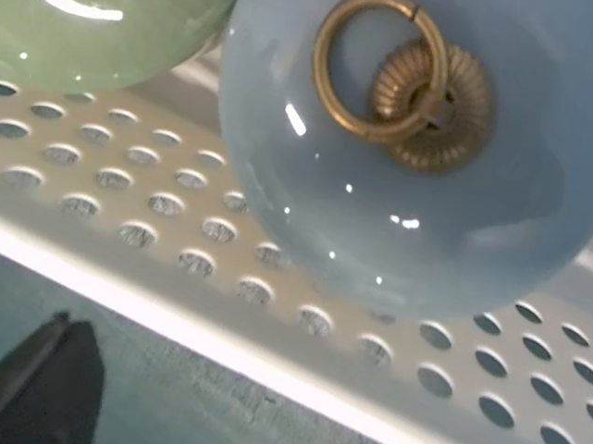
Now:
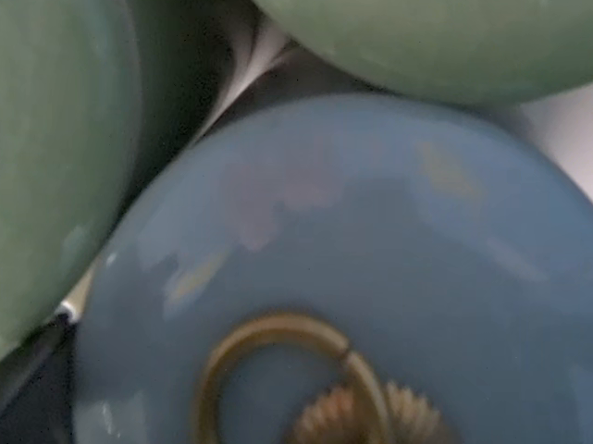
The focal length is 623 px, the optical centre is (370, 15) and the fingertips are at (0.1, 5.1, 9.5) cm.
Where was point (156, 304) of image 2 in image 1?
out of view
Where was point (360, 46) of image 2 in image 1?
out of view
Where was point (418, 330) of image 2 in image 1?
[464, 7]
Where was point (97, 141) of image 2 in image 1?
out of view
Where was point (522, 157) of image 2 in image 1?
out of view
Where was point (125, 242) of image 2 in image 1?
out of view
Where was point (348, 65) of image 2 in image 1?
out of view
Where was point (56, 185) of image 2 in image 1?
out of view
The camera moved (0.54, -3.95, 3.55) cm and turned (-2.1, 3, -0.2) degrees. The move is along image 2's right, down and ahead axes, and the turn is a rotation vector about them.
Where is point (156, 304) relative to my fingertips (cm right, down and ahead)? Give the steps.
Match in image 1: out of view, so can't triangulate
Depth by eye ≈ 7.7 cm
Right of the camera ≈ -2.6 cm
Down from the camera ≈ 3.3 cm
From the fingertips = (right, down, depth) - fingertips = (-2.6, 3.3, 7.7) - (0.1, 5.1, 9.5) = (-2.7, -1.8, -1.8) cm
Would the fingertips close on that exact spot? no
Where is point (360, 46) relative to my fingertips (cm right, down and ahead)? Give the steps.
Match in image 1: out of view, so can't triangulate
Depth by eye ≈ 7.6 cm
Right of the camera = (x - centre x) * depth / focal length = (360 - 370) * 7.6 / 623 = -0.1 cm
Down from the camera = (y - centre y) * depth / focal length = (46 - 15) * 7.6 / 623 = 0.4 cm
From the fingertips = (right, down, depth) - fingertips = (-0.1, 0.4, 7.6) - (0.1, 5.1, 9.5) = (-0.2, -4.7, -1.9) cm
Would the fingertips close on that exact spot? no
